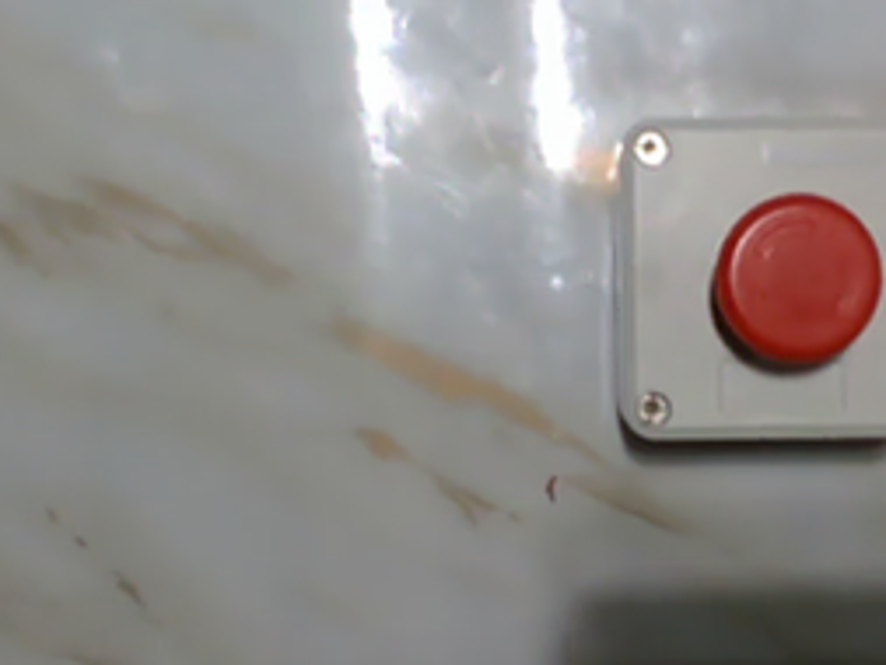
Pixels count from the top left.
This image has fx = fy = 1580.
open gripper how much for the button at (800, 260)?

~3.5 cm

